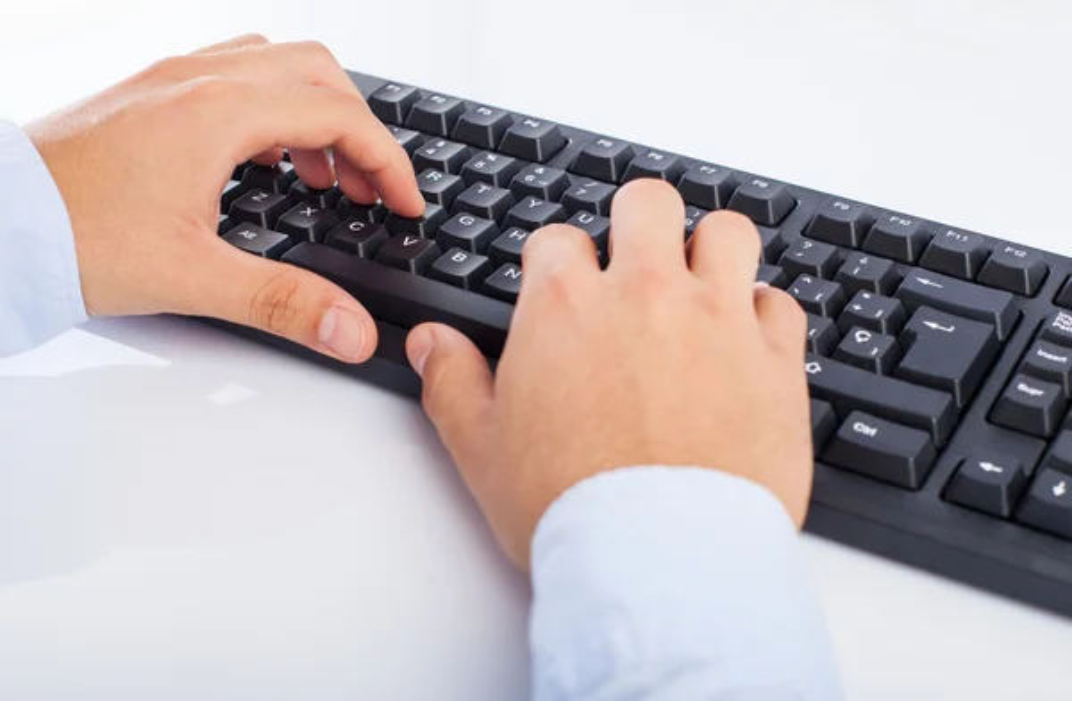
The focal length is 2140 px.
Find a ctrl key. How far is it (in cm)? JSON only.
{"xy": [881, 451], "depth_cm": 53.7}
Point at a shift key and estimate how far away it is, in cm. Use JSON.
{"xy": [881, 397], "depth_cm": 55.2}
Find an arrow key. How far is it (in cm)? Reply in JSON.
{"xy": [988, 483], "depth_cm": 52.6}
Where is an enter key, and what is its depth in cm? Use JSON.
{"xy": [947, 353], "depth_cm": 56.4}
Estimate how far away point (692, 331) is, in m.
0.555
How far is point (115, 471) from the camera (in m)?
0.572
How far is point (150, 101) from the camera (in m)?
0.638
